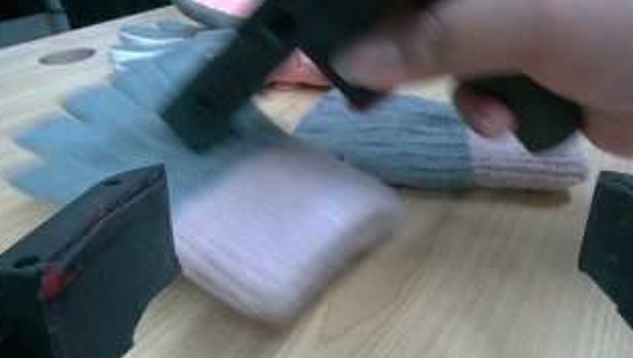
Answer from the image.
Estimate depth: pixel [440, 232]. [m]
0.198 m
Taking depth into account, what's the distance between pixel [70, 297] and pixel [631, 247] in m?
0.096 m
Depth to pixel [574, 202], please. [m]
0.210 m
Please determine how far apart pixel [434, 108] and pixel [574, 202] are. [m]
0.093 m
